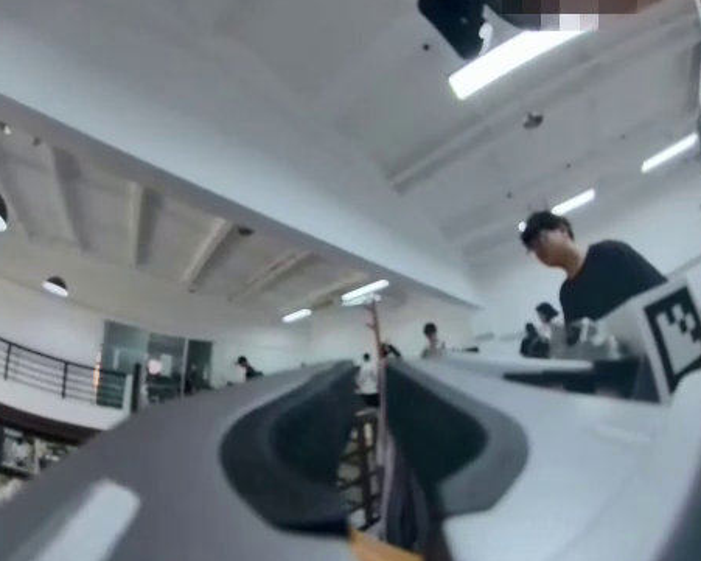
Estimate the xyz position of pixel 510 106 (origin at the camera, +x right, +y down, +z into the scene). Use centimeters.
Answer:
(172.0, -182.9, 176.6)

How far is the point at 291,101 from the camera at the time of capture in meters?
1.825

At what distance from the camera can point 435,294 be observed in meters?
3.022

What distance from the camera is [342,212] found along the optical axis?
1888mm

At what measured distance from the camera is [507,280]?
13.640ft

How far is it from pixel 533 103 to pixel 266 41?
9.324ft

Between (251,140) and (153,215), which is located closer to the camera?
(251,140)

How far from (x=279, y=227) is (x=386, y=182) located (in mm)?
1832

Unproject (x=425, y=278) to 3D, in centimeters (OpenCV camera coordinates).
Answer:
(86.0, -0.7, 263.9)

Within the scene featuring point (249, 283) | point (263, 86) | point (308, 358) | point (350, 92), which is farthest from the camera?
point (308, 358)

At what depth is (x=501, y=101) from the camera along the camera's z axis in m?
1.814

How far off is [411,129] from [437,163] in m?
0.542

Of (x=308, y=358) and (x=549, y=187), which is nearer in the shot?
(x=549, y=187)

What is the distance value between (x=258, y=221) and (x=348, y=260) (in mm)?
807

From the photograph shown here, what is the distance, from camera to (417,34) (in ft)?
4.336

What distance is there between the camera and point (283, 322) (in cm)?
694.9

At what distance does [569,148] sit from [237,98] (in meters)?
4.089

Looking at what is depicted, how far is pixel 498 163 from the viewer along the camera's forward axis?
260.6cm

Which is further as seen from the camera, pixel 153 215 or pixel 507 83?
pixel 153 215

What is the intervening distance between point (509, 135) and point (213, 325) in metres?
7.234

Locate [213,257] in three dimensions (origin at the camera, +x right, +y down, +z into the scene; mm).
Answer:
(-2736, -405, 4368)

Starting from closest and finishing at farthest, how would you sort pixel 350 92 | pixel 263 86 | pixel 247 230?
pixel 263 86, pixel 350 92, pixel 247 230

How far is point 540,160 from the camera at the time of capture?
8.096ft
